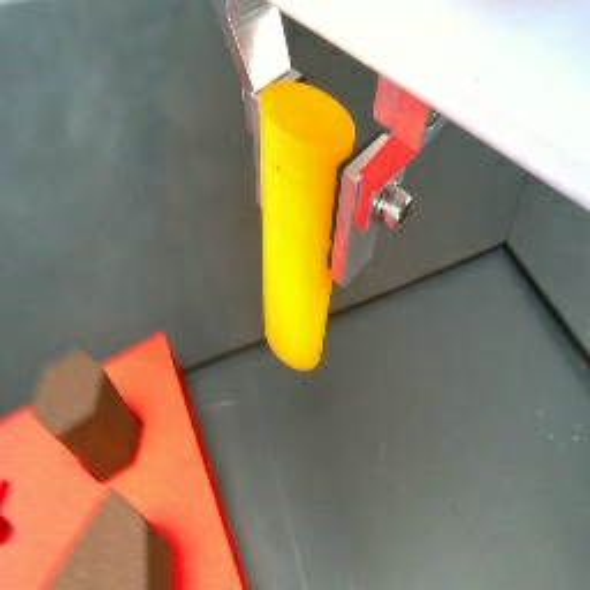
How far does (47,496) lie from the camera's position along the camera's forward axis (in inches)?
7.66

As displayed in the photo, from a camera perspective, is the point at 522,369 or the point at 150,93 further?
the point at 522,369

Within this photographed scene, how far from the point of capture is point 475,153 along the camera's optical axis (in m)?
0.31

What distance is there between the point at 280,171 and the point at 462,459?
0.689 ft

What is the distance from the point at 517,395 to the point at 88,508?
0.29 metres

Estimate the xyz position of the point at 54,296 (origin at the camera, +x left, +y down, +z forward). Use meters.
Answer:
(0.163, -0.001, 0.249)

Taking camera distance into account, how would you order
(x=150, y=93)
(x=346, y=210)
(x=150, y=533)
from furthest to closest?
1. (x=150, y=93)
2. (x=150, y=533)
3. (x=346, y=210)

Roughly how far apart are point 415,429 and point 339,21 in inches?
9.03

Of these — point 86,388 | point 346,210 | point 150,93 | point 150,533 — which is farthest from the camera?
point 150,93

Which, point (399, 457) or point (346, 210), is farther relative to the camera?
point (399, 457)

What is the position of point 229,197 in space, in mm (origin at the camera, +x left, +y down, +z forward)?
(43, -56, 267)

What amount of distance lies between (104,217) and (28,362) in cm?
9.3

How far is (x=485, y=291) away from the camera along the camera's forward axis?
31.6cm

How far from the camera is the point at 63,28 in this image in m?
0.23

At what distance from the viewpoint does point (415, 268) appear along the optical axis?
0.31 m

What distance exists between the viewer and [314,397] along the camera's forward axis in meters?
0.27

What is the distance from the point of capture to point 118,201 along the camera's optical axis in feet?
0.82

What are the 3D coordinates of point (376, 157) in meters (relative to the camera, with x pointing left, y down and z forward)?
(-0.028, -0.033, 0.113)

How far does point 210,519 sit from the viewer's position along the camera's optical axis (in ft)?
0.62

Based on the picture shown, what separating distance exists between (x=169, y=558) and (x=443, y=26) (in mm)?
184

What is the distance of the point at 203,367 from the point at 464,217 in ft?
0.80

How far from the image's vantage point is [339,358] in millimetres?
288
